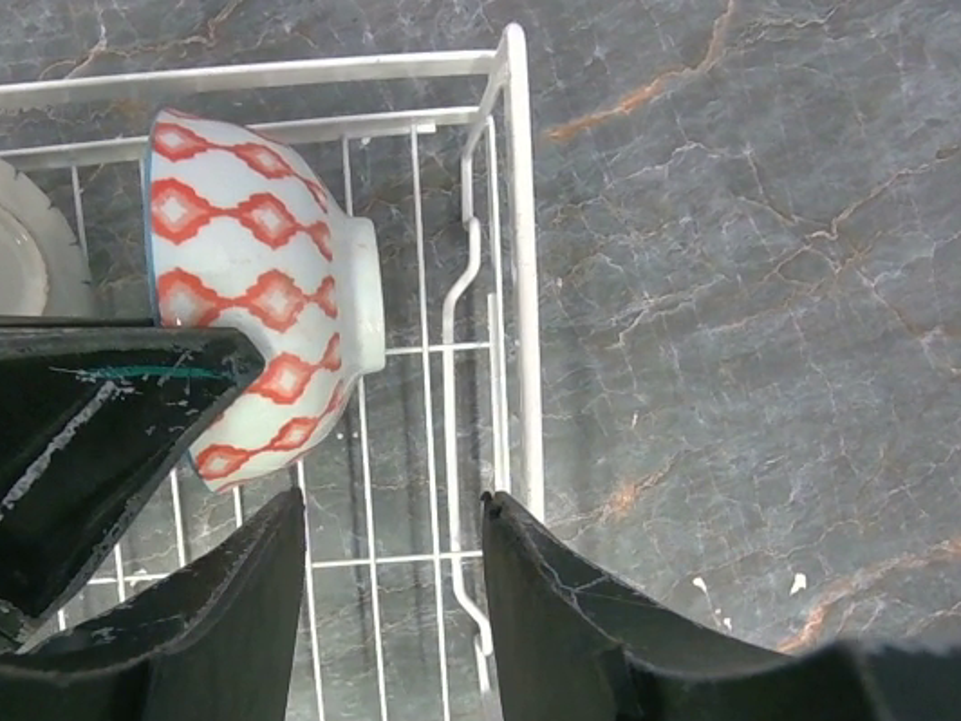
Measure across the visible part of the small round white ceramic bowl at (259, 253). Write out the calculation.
Physical span ≈ 9.2 cm
Edge pixels: (245, 129), (290, 462)
Span in the image = sqrt((290 - 245)^2 + (462 - 129)^2) = 336 px
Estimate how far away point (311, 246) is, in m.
0.185
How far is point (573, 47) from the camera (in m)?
0.306
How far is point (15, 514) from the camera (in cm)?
14.4
